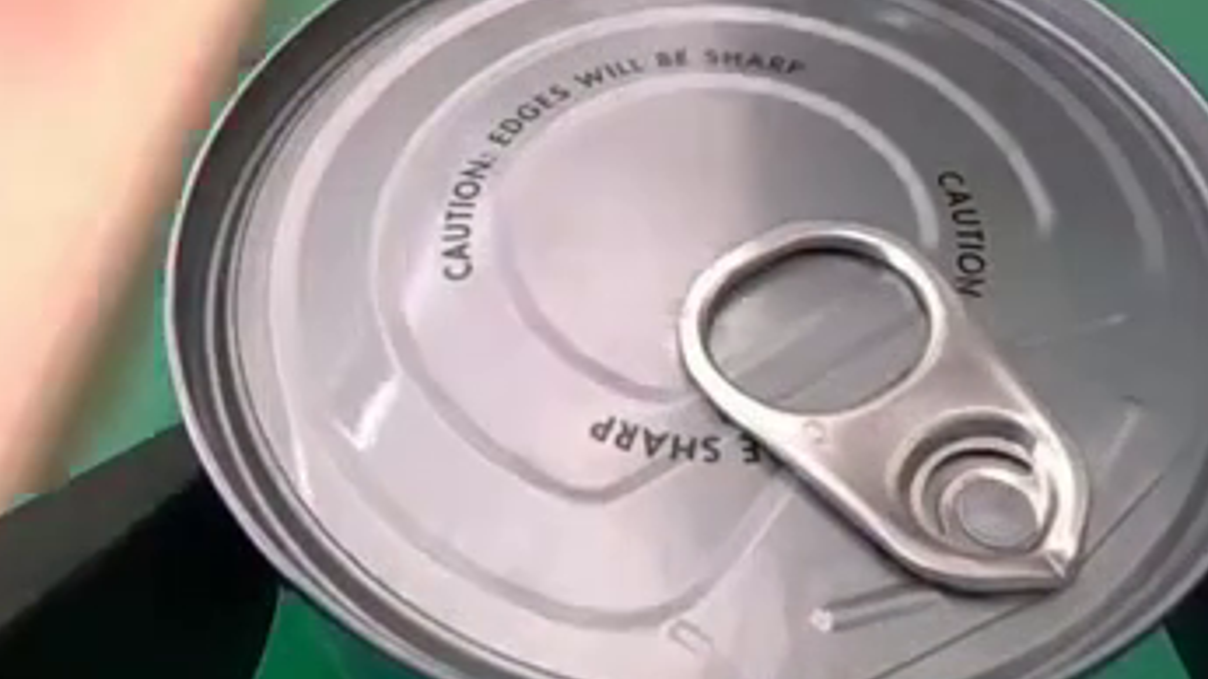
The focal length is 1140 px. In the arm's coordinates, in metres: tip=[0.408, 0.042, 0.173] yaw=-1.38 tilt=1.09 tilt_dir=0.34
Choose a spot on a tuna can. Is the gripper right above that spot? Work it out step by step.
Tuna can: at (726, 355)
Going straight down, the gripper lands at: (716, 435)
Offset right in the image ≈ 0.007 m
Offset up in the image ≈ -0.012 m, ignoring height (the point only appears above the landing spot because of the viewpoint)
Image right, in the arm's axes = (cos(yaw), sin(yaw)) = (cos(-1.38), sin(-1.38)) = (0.190, -0.982)
Image up, in the arm's axes = (-sin(yaw), cos(yaw)) = (0.982, 0.190)
Move = offset right × image right + offset up × image up = 0.007 × (0.190, -0.982) + (-0.012) × (0.982, 0.190) = (-0.010, -0.009) m
Goal = tip + move = (0.408, 0.042) + (-0.010, -0.009) = (0.398, 0.033) m
Length of the move = √((-0.010)² + (-0.009)²) = 0.013 m
Lined up (within 0.02 m)? 0.013 < 0.02, so yes
